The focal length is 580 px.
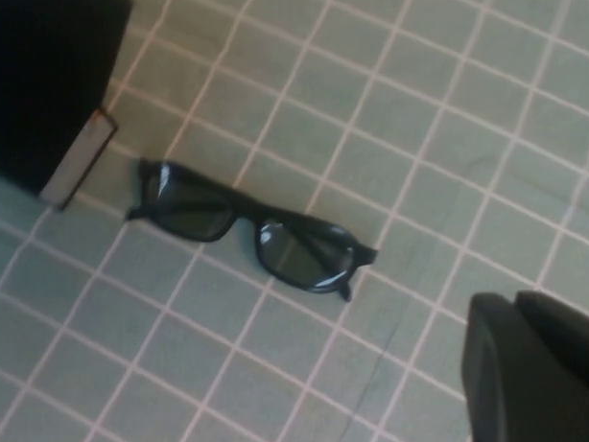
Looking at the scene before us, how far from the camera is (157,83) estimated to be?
0.392m

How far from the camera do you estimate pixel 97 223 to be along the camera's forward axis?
0.369 meters

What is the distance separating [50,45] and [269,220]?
0.166 m

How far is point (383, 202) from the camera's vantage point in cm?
37.4

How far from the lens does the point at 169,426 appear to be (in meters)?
0.342

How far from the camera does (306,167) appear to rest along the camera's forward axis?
379 mm

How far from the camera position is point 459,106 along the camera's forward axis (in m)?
0.391

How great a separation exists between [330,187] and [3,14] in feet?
0.736

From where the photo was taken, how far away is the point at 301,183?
377mm

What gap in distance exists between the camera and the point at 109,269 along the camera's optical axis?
36.2cm

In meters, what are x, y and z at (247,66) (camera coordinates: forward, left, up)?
(0.396, 0.032, 0.104)

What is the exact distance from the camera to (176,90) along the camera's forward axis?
0.391 meters

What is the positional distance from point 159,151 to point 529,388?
34.2 cm

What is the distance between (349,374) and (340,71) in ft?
0.653

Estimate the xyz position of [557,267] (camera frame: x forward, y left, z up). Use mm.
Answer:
(366, -164, -29)

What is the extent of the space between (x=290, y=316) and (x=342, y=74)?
16.7 cm

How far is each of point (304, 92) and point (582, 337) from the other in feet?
1.055

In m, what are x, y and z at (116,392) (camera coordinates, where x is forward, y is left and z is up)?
(0.346, 0.106, -0.102)
